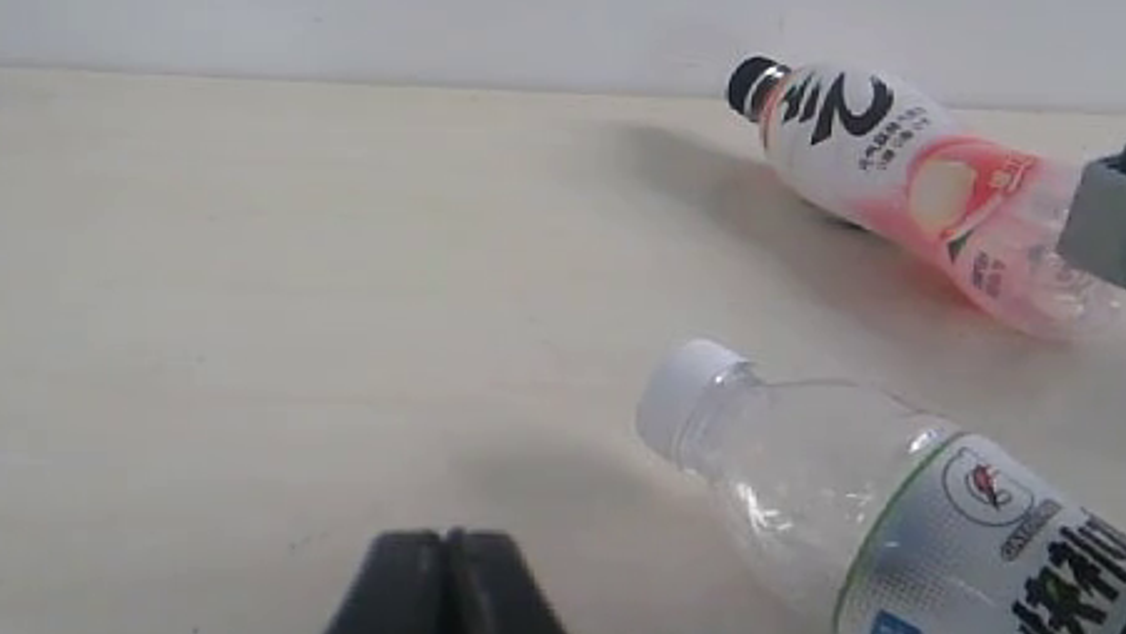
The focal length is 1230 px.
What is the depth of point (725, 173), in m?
0.609
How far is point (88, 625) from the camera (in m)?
0.341
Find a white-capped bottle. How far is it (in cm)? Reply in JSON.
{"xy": [954, 572], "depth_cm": 27.8}
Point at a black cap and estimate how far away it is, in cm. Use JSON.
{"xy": [755, 68], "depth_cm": 60.9}
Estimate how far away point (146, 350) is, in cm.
44.9
